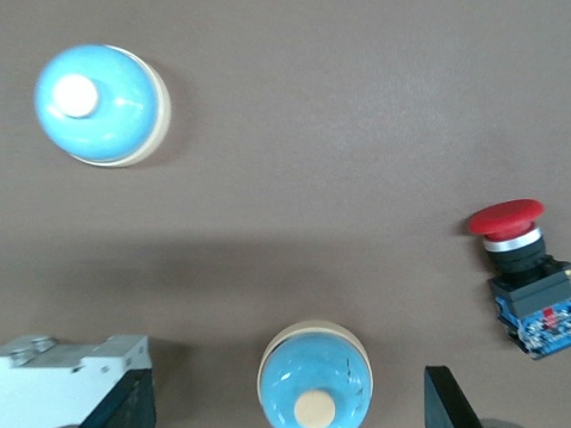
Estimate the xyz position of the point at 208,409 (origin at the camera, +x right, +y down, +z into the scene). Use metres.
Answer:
(-0.044, 0.113, 0.271)

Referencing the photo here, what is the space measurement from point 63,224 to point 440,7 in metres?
0.243

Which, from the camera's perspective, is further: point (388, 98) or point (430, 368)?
point (388, 98)

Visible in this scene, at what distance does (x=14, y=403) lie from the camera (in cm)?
23.8

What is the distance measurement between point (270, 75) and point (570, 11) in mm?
171

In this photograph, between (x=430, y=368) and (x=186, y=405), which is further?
(x=186, y=405)

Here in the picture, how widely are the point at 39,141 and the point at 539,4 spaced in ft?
0.948

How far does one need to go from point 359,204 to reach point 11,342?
8.10 inches

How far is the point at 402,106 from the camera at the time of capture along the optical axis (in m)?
0.252

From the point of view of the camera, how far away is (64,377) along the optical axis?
236 millimetres

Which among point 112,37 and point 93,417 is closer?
point 93,417

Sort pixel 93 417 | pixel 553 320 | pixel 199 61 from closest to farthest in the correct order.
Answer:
pixel 93 417
pixel 553 320
pixel 199 61

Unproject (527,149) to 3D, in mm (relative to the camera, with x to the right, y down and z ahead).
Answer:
(136, -36, 249)

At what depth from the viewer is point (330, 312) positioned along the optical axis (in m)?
0.263

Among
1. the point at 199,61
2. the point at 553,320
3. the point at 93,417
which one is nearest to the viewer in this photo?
the point at 93,417

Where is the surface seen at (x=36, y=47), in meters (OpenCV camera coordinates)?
(-0.138, -0.093, 0.263)

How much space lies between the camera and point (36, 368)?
0.776 ft

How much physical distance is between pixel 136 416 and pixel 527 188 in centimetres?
22.5

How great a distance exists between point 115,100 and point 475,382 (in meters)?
0.247

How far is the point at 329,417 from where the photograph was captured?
0.734ft

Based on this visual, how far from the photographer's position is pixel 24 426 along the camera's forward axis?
0.238 metres

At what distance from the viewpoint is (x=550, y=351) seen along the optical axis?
0.228 meters

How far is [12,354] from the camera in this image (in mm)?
245
